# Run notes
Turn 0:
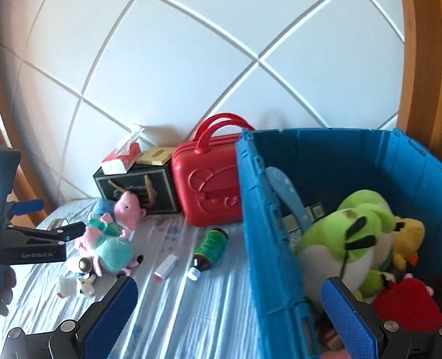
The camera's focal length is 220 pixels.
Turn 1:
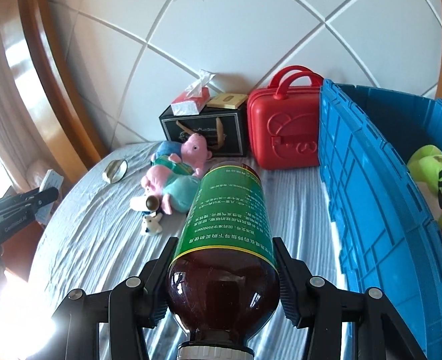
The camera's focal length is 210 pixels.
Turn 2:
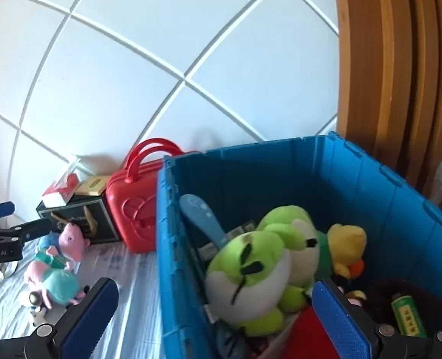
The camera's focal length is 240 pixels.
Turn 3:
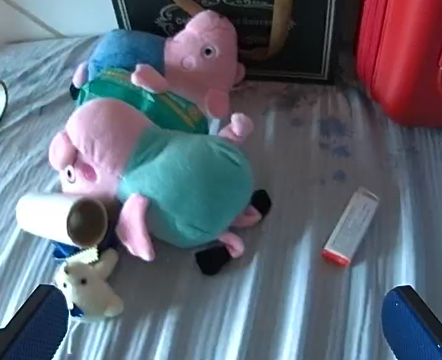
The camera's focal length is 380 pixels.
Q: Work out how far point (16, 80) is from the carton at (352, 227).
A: Somewhere around 56.0 centimetres.
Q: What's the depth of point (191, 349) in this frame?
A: Roughly 29.7 centimetres from the viewpoint.
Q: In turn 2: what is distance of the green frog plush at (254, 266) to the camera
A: I'd estimate 22.5 centimetres.
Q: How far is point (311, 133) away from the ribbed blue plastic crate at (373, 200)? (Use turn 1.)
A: Around 35.0 centimetres.
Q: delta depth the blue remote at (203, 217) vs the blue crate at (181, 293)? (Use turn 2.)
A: 17.1 centimetres more distance.
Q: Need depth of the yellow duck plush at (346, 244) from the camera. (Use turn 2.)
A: Close to 39.5 centimetres.
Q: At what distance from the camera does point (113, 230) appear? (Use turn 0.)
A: Somewhere near 59.8 centimetres.
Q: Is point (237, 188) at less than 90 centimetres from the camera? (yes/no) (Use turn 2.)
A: Yes
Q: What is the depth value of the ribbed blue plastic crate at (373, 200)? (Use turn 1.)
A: The camera is 20.2 centimetres from the ribbed blue plastic crate at (373, 200).
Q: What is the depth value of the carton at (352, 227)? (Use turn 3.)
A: Around 33.6 centimetres.
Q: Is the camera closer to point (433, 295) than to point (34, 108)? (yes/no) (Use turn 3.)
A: Yes
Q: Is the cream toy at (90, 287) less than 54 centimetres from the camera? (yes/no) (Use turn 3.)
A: Yes
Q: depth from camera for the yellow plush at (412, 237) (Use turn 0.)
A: Depth: 30.7 centimetres.
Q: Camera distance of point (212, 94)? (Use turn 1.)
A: Close to 69.7 centimetres.
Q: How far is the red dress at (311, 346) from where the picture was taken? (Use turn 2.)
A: 19.7 centimetres.
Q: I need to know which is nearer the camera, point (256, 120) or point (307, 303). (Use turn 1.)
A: Closer: point (307, 303)
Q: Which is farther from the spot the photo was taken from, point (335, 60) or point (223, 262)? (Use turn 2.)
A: That would be point (335, 60).
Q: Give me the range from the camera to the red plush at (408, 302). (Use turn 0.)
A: I'd estimate 15.3 centimetres.
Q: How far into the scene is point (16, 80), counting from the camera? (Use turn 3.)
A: 56.5 centimetres, roughly.
